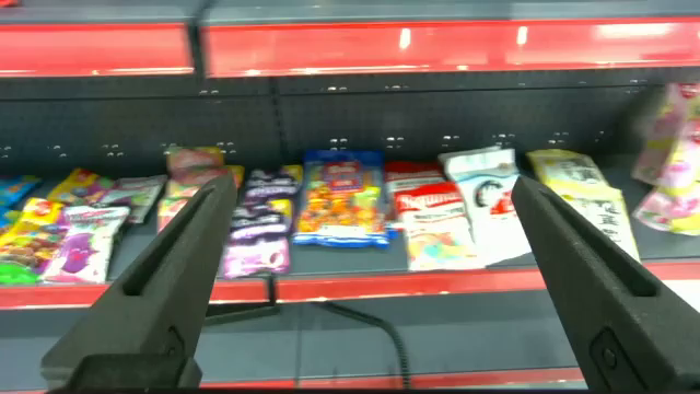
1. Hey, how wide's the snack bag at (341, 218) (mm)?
~146 millimeters
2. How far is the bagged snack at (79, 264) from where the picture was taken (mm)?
~604 millimeters
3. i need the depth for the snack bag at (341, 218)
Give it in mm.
~639 millimeters
